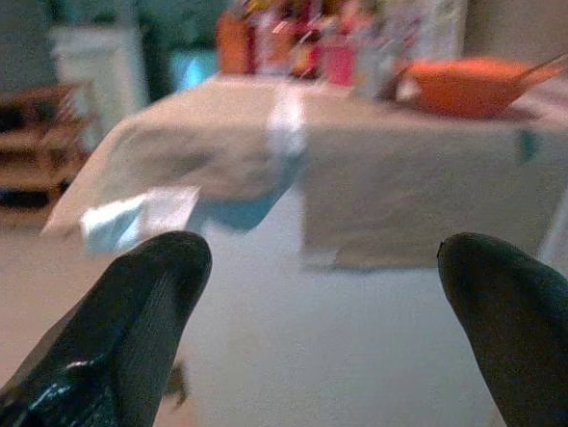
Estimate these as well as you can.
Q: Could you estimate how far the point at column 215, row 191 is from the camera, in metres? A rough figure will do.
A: 0.47 metres.
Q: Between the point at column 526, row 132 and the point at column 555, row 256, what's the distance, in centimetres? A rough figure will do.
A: 19 centimetres.
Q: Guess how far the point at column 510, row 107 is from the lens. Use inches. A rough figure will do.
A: 19 inches.
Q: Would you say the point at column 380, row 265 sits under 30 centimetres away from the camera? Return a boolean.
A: False
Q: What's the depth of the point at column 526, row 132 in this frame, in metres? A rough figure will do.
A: 0.43 metres.
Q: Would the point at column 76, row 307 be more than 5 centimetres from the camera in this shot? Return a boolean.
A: True
